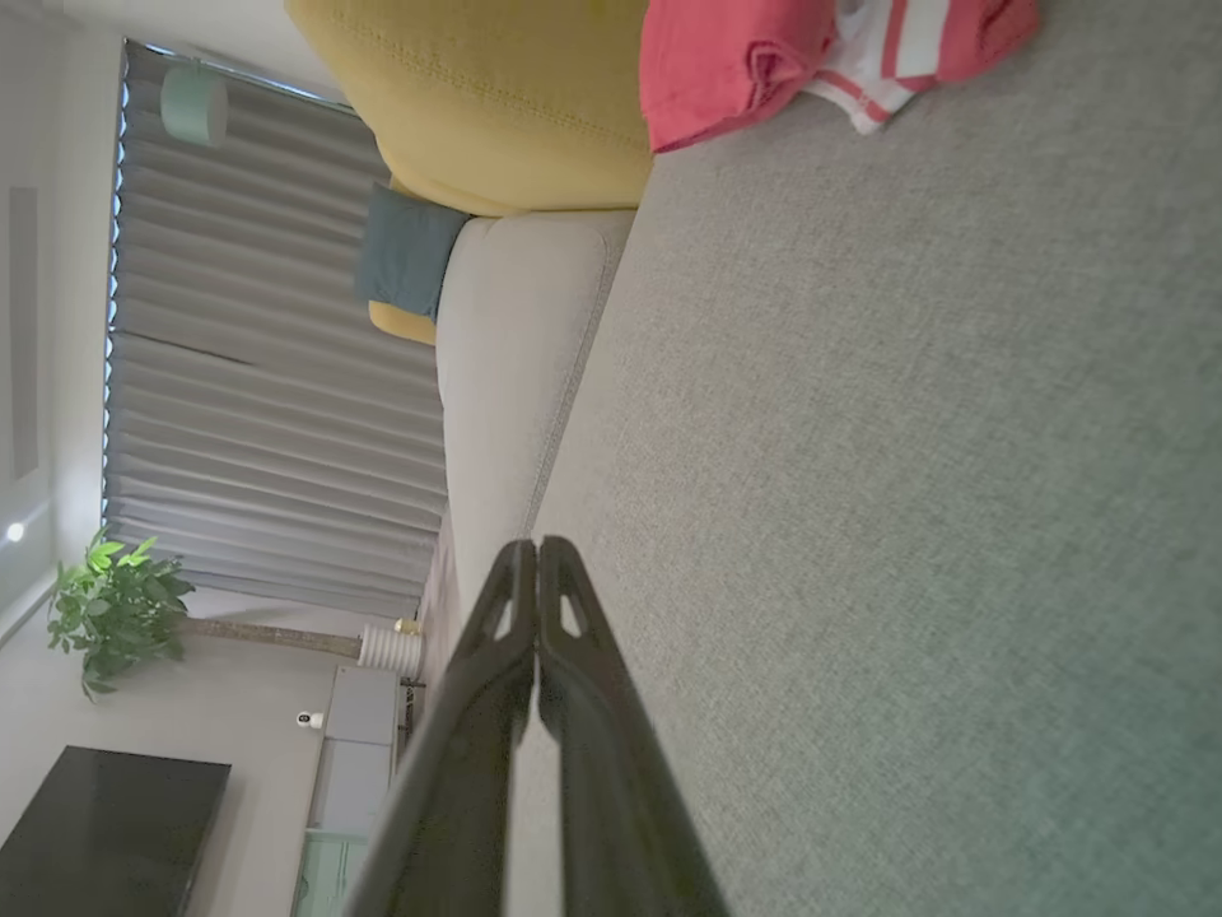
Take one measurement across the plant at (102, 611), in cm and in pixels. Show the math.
Physical span: about 70.3 cm
Endpoints: (51, 637), (178, 575)
Span in the image = sqrt((178 - 51)^2 + (637 - 575)^2) = 141 px
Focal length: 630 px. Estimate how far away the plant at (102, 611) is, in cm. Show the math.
Distance = focal length * physical span / span in the image = 630 * 70.3 / 141 = 314.1 cm
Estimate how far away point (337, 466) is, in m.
3.985
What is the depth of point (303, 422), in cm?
383.5
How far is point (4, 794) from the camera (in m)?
2.508
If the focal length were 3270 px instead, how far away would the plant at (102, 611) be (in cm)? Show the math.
Distance = focal length * physical span / span in the image = 3270 * 70.3 / 141 = 1630.4 cm
